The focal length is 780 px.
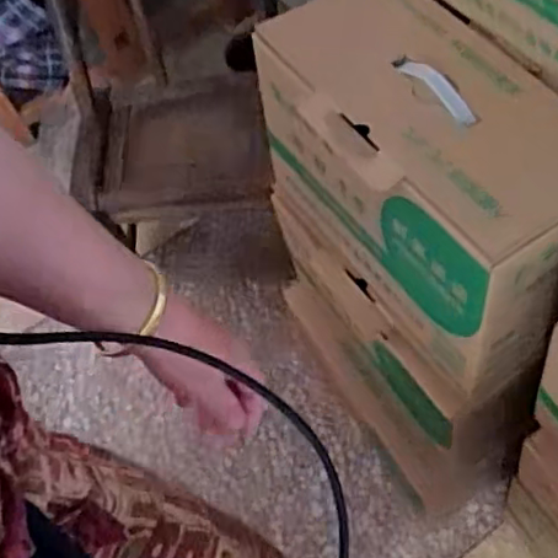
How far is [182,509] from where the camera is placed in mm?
586

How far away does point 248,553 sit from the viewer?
71.5cm

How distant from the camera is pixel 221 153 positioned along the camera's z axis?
1.288 meters

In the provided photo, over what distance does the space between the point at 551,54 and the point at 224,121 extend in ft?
2.297

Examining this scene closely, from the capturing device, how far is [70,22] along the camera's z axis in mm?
1460

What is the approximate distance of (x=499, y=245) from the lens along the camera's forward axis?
598 millimetres

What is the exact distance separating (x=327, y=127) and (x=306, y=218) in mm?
218

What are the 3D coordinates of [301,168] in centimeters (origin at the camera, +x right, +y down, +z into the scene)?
(2.7, -12.0, 84.5)

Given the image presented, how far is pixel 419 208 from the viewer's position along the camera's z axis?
0.651m

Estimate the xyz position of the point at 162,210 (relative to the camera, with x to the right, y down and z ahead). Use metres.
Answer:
(-0.186, -0.114, 1.312)

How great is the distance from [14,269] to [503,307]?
0.410 meters

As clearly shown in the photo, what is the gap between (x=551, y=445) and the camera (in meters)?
0.758

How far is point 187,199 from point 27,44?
1.559ft

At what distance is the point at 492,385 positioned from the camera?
796mm

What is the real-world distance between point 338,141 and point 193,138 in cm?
64.4

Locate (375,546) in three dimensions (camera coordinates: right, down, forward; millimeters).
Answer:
(152, 410, 1205)

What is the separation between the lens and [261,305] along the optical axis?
150.2 cm

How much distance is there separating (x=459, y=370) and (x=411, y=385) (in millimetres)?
135
